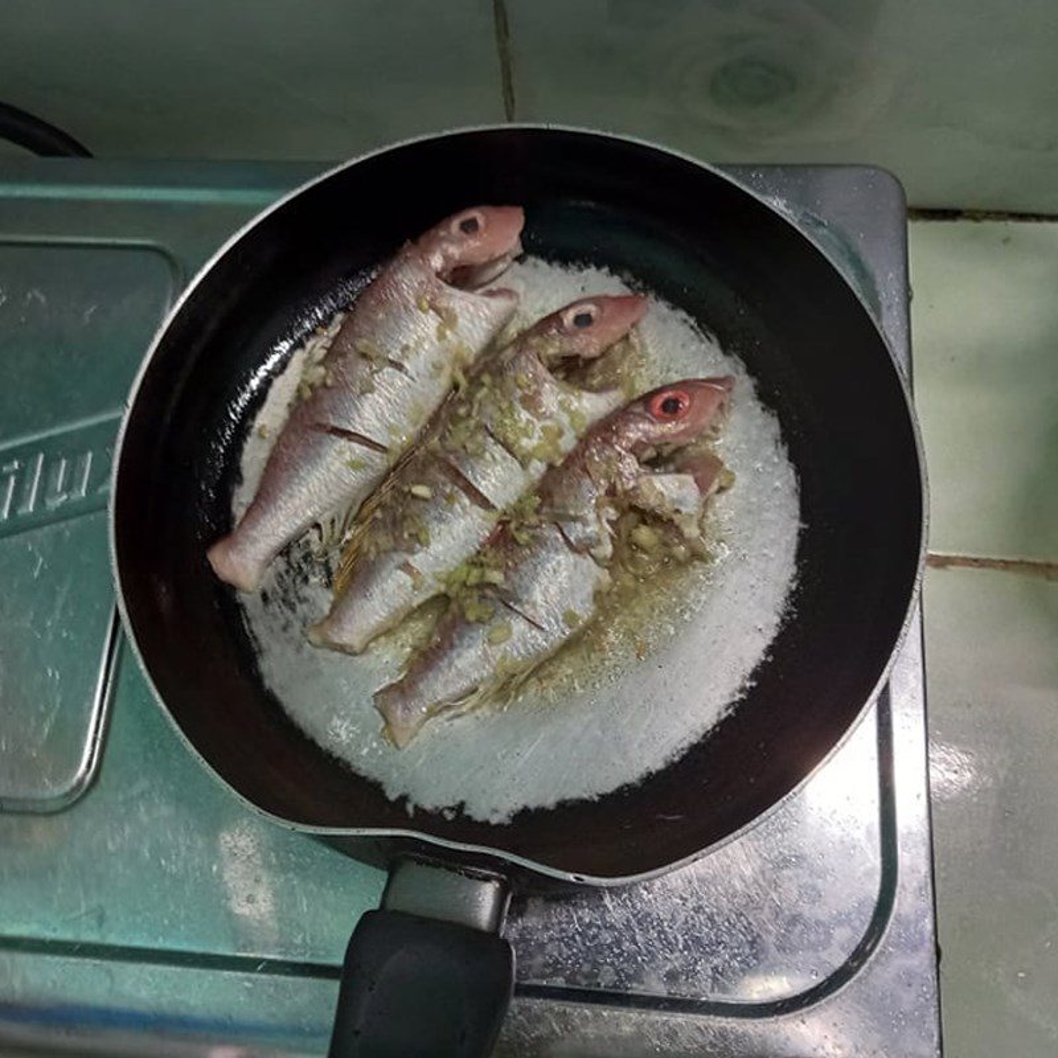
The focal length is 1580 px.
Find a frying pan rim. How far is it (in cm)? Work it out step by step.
Pixel: (425, 836)
Opposite edges: (121, 598), (914, 419)
Size in the image = sqrt((914 - 121)^2 + (598 - 419)^2) = 813 px
Real size: about 24.0 cm
Distance = focal length * real size / size in the image = 1580 * 24.0 / 813 = 46.6 cm
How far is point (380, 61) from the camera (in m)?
0.646
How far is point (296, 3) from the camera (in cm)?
61.1
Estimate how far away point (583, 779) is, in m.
0.534
